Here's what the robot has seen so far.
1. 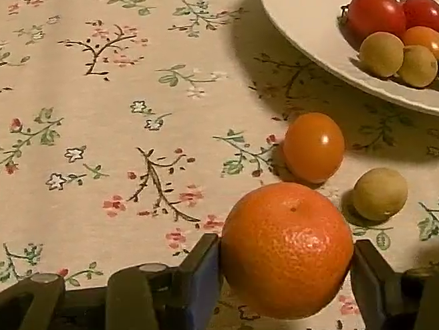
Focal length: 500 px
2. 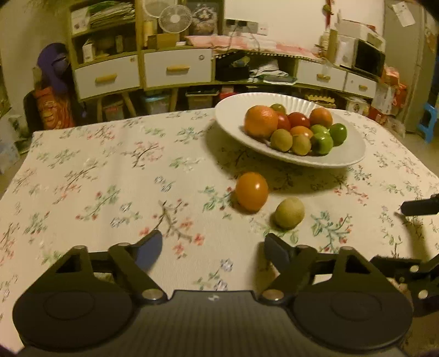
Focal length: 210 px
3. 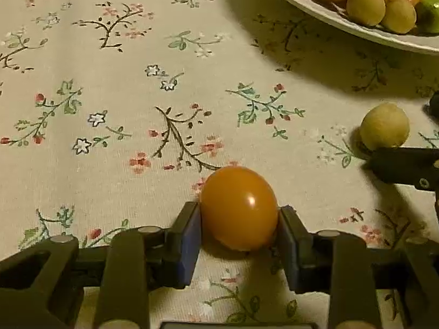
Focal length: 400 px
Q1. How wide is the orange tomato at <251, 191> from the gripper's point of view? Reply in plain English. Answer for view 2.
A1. About 3.1cm, judging by the image.

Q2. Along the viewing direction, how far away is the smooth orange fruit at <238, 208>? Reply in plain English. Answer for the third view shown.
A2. 14.1cm from the camera.

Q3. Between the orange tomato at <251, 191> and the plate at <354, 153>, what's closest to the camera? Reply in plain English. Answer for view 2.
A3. The closer one is the orange tomato.

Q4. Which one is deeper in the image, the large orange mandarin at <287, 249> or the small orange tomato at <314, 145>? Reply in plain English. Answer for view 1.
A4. The small orange tomato is the more distant one.

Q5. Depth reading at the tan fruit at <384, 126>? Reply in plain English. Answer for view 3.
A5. 18.8cm.

